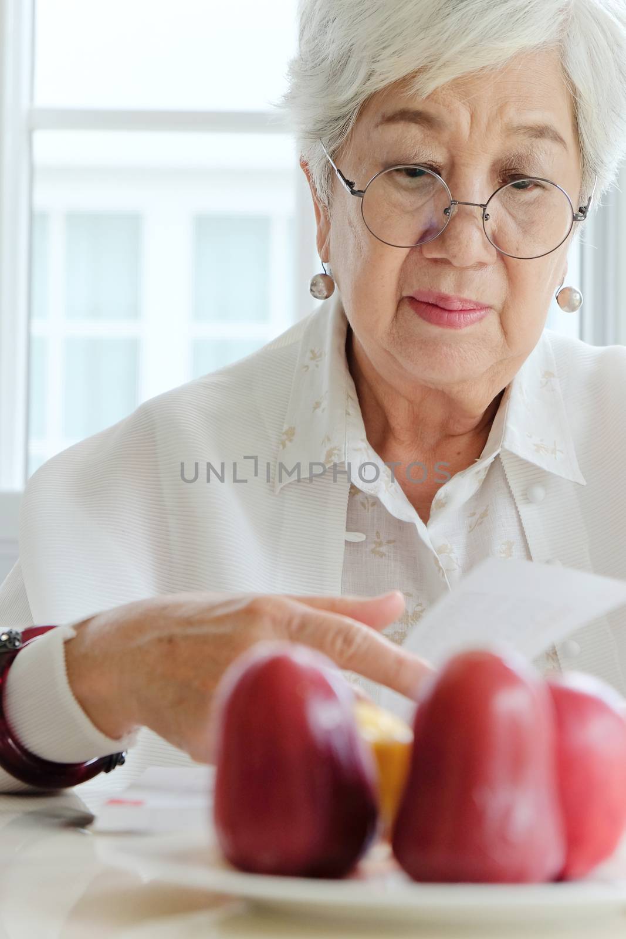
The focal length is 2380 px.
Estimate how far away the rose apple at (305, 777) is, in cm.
76.3
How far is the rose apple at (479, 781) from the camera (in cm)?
72.8
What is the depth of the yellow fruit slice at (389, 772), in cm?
86.4
